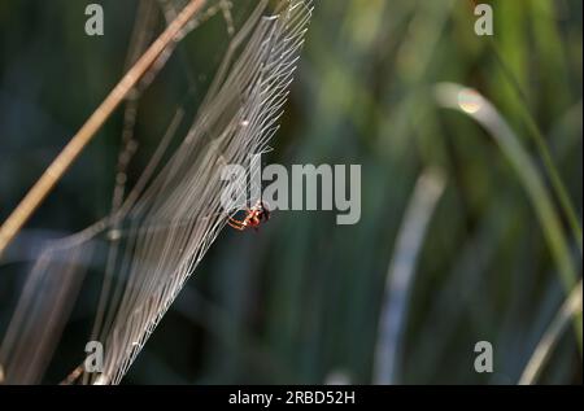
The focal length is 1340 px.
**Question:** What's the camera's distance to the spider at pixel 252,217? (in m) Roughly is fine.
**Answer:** The camera is 0.38 meters from the spider at pixel 252,217.

